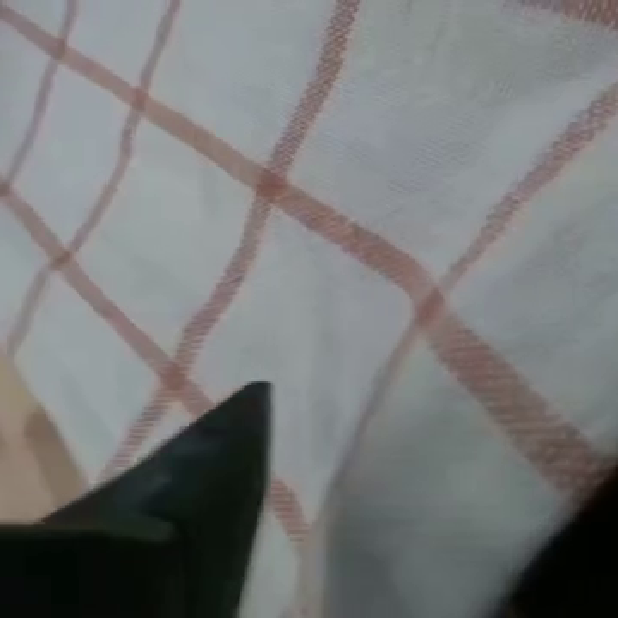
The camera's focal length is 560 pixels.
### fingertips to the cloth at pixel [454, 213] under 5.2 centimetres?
Yes.

